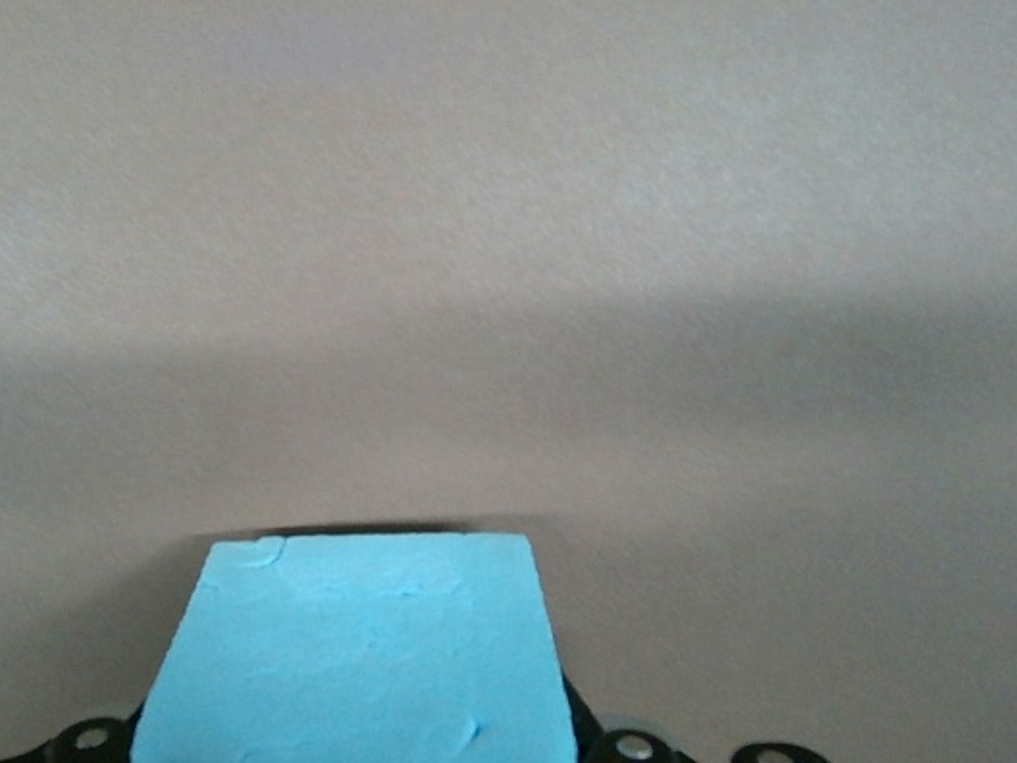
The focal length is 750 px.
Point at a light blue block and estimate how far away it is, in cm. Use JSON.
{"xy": [355, 700], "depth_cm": 10.7}
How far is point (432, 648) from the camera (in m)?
0.118
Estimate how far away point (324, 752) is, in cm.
9.8
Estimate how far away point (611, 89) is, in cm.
15.2
